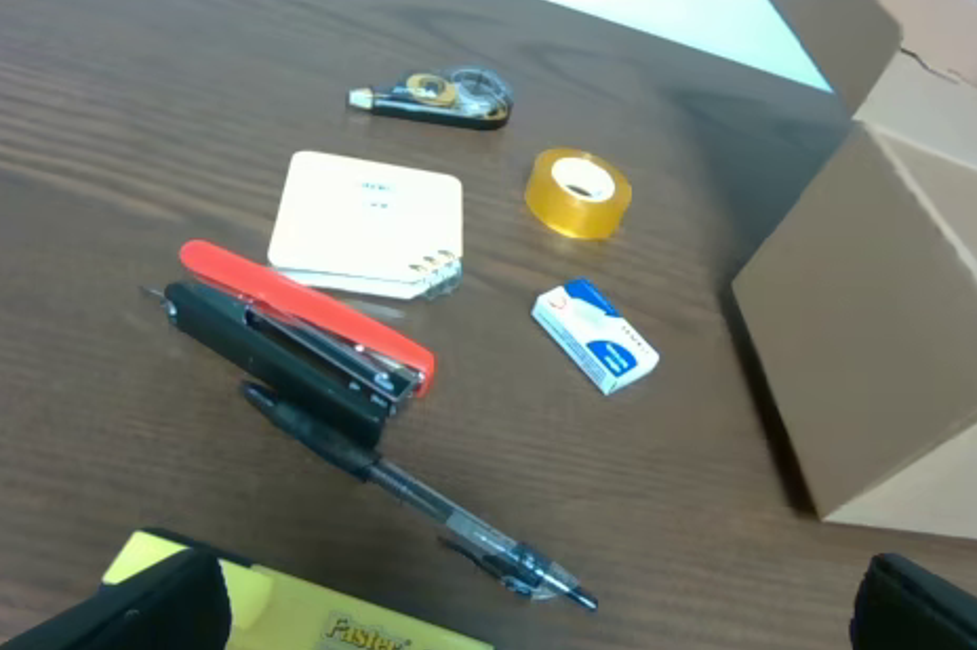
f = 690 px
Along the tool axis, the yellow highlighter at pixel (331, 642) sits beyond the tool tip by 63 mm.
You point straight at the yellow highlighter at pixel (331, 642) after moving 56 mm to the left and 85 mm down.
